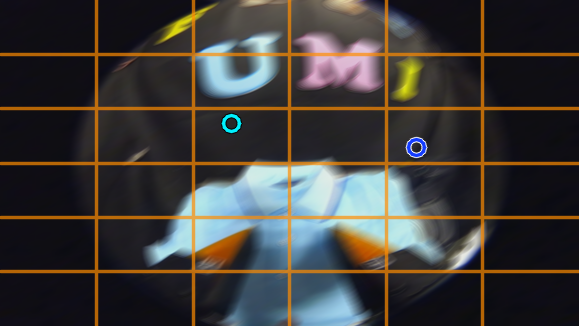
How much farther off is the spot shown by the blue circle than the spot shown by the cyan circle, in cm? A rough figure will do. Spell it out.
Twenty centimetres.
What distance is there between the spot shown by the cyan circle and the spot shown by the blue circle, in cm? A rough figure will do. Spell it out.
One hundred eighteen centimetres.
